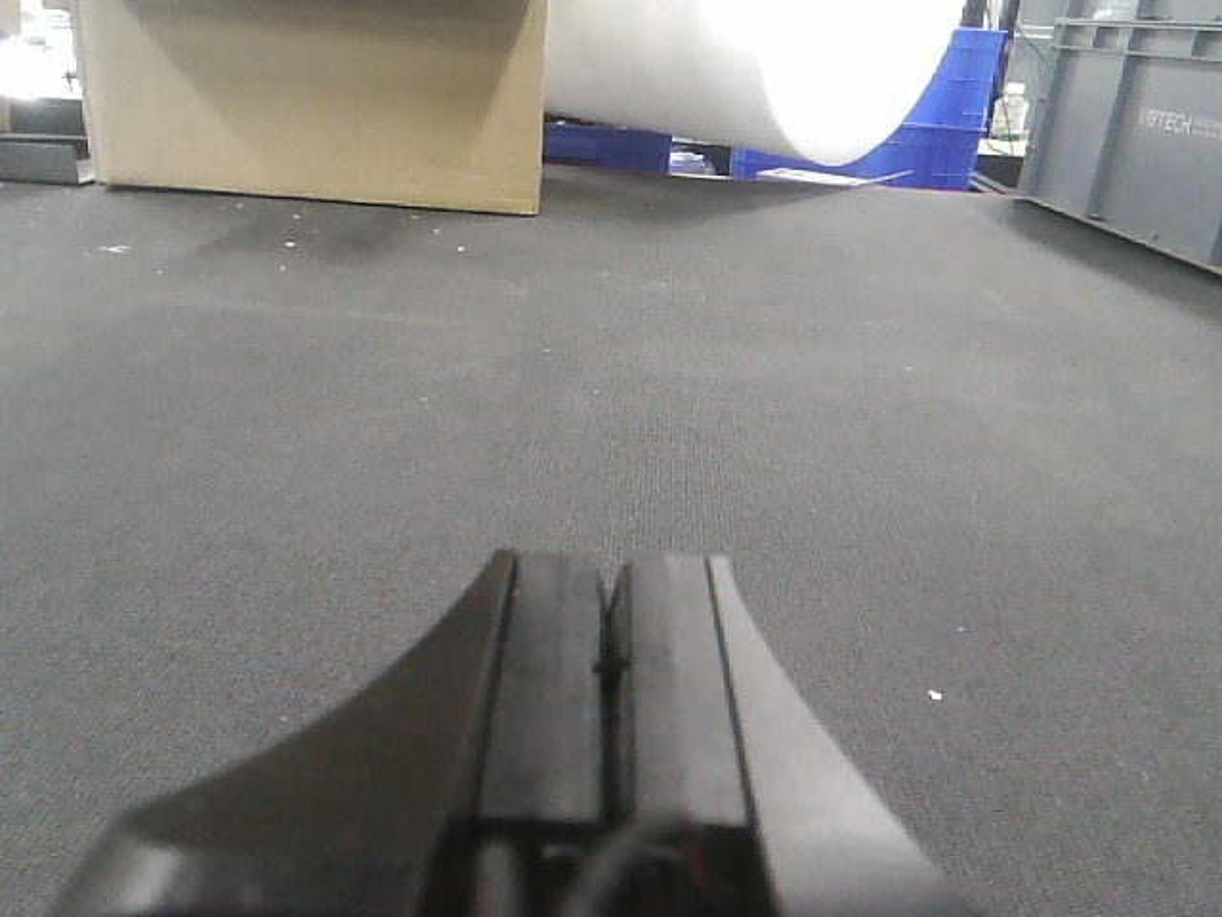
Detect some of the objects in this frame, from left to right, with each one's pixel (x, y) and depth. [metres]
- cardboard box: [438, 104], 0.948 m
- blue plastic crate: [583, 144], 1.311 m
- white cylindrical roll: [827, 83], 1.077 m
- blue plastic crate: [936, 146], 1.531 m
- gray plastic crate: [1127, 130], 1.027 m

